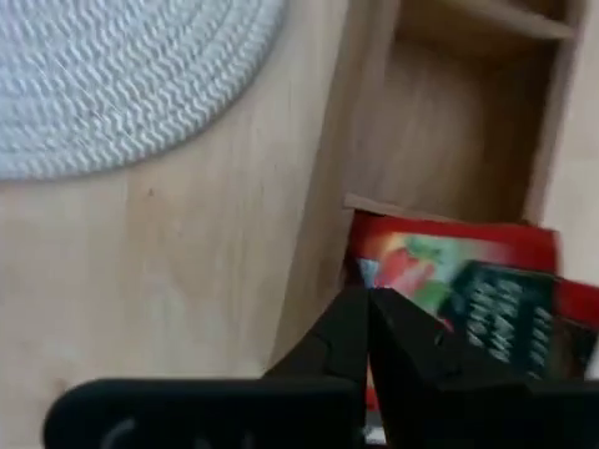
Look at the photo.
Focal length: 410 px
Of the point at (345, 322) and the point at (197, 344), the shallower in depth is the point at (345, 322).
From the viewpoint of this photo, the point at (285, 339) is 174 mm away.
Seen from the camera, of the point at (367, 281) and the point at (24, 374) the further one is the point at (24, 374).
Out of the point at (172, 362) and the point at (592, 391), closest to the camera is the point at (592, 391).
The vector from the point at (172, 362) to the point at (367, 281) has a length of 95 mm.
